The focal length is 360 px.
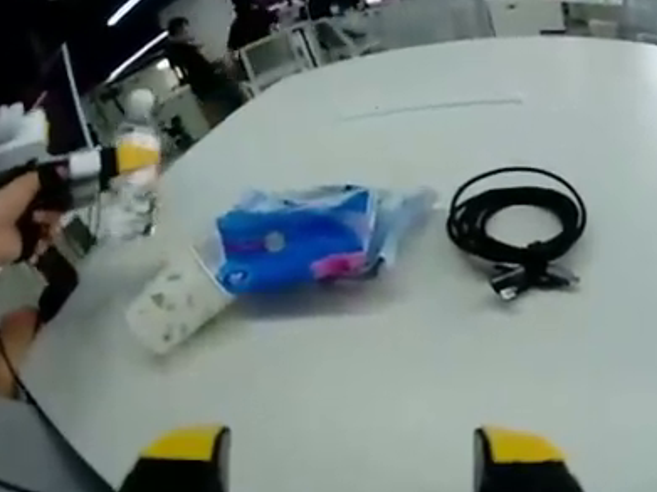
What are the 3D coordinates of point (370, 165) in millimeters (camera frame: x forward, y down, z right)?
(397, -93, 48)

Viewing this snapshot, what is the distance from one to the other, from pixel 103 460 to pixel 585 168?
0.503 metres

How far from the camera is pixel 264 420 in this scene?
19.6cm

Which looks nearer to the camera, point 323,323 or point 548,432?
point 548,432

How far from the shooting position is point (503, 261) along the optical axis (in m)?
0.206

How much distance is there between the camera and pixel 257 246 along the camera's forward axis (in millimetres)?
287

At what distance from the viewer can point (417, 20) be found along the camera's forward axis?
1144 millimetres

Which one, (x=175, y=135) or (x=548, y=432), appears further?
(x=175, y=135)

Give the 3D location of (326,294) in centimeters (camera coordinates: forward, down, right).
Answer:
(26.2, 3.6, -0.1)

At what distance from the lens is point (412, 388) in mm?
180

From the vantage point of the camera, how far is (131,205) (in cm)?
32.0

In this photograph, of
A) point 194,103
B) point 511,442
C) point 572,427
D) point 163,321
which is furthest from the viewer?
point 194,103

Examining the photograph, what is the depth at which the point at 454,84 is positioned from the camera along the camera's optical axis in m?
0.542

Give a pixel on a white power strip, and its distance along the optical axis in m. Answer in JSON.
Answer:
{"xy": [177, 308], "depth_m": 0.248}

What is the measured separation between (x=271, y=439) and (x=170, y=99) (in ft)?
15.824

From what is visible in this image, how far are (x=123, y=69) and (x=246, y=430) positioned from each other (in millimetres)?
6422

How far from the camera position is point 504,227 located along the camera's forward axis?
24.9cm

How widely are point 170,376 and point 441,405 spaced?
209 millimetres
